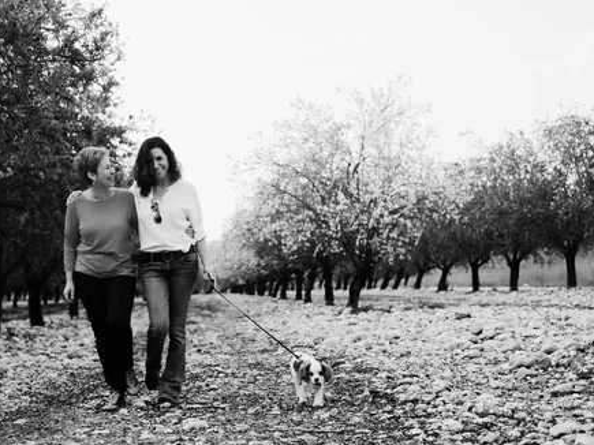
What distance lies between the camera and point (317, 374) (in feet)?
25.5

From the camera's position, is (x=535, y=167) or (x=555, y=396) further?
(x=535, y=167)

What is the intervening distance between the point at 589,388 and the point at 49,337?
20.2m

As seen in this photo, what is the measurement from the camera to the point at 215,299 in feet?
259

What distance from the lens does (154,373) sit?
27.2ft

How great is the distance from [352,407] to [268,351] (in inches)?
280

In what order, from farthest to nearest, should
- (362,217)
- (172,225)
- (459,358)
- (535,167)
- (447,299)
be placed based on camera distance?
(535,167) → (447,299) → (362,217) → (459,358) → (172,225)

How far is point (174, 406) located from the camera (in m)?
7.85

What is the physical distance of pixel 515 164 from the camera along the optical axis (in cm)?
5543

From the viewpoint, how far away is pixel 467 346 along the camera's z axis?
12301mm

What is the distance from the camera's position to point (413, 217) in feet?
108

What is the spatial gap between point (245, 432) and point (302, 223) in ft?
91.8

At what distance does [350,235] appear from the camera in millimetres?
32535

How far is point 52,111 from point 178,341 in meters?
6.41

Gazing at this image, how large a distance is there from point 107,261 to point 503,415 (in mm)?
4452

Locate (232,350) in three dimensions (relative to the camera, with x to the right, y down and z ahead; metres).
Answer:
(-1.45, 2.89, 15.77)

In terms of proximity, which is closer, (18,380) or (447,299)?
(18,380)

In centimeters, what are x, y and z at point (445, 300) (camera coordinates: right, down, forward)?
(887, 470, 4253)

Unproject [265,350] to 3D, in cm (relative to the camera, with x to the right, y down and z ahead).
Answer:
(-69, 280, 1536)

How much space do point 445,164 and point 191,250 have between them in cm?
2675

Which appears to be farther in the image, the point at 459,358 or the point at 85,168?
the point at 459,358

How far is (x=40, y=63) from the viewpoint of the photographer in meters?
12.0

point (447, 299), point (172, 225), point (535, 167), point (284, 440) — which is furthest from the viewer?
point (535, 167)
